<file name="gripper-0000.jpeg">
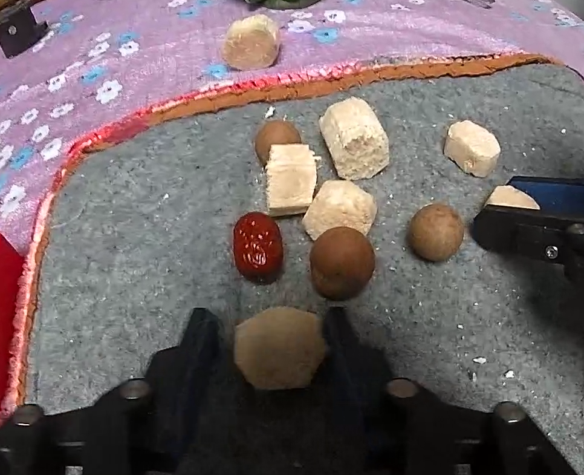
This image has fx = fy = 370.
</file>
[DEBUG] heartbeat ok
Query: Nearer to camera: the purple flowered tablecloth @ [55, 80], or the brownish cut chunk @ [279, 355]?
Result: The brownish cut chunk
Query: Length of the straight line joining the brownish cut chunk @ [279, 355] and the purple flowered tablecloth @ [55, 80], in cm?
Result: 30.7 cm
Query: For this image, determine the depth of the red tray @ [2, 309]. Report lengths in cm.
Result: 12.3 cm
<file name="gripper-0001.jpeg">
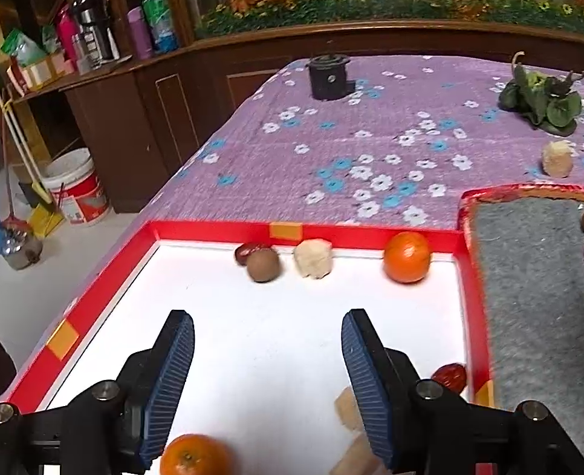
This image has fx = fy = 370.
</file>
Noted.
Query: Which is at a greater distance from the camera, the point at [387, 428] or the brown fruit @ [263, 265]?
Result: The brown fruit @ [263, 265]
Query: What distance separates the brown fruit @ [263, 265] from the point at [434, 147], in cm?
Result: 25.6 cm
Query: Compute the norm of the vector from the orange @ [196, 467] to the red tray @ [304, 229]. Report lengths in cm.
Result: 18.3 cm
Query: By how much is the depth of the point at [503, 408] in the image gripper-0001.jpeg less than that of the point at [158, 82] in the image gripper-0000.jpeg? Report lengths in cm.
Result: 7.4 cm
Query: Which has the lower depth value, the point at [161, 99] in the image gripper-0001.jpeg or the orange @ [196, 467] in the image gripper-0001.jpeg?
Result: The orange @ [196, 467] in the image gripper-0001.jpeg
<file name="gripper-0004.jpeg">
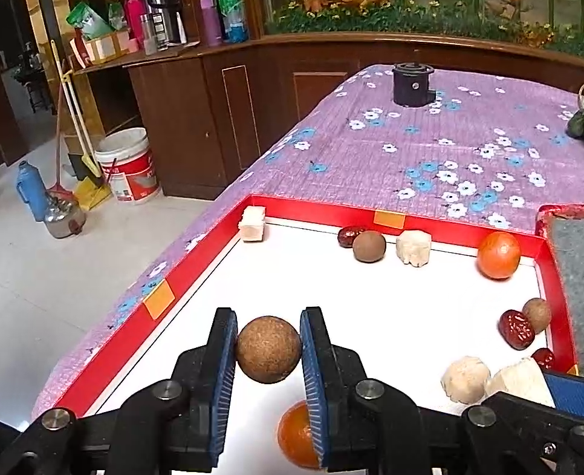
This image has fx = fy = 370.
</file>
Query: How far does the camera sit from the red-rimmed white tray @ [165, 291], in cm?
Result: 23.8 cm
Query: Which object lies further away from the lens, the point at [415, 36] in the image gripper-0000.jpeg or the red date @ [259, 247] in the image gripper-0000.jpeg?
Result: The point at [415, 36] in the image gripper-0000.jpeg
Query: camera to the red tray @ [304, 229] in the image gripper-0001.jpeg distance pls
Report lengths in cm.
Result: 27.8 cm
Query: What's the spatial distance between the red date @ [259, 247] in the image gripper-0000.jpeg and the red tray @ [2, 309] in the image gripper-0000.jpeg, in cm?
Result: 11.6 cm
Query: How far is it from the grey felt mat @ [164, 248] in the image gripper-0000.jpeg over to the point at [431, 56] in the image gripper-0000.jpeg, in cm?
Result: 21.4 cm
